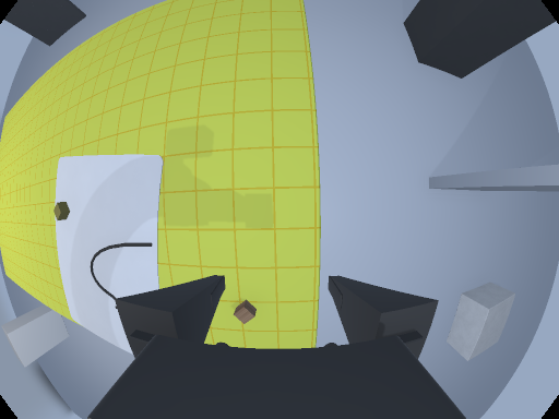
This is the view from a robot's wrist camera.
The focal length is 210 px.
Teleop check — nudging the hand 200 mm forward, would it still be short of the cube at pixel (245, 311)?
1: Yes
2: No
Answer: 2
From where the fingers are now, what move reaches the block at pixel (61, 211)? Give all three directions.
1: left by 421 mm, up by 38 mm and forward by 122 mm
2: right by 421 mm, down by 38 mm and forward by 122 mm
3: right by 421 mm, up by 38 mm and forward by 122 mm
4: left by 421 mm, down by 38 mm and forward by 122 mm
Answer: 1
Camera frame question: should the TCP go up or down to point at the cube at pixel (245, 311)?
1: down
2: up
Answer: 1
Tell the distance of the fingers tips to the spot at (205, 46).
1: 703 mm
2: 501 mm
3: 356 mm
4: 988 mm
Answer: 3
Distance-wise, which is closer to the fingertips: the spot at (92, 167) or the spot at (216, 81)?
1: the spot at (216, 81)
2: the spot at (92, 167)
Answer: 1
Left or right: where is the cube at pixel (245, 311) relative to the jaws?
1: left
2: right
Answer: 1
